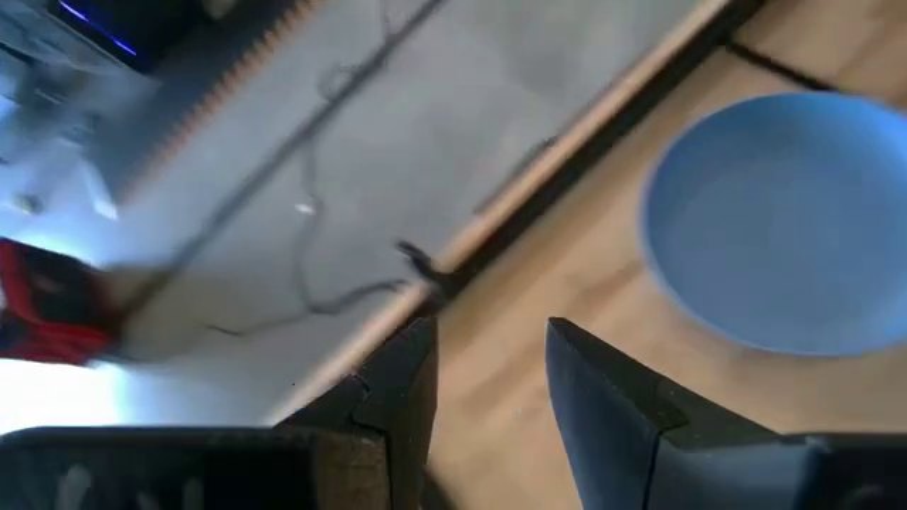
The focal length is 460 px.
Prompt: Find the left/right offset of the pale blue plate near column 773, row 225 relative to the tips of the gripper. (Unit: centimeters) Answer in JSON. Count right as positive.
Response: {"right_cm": 22.9}

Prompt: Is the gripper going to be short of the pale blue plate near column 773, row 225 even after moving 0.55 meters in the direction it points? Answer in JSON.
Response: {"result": false}

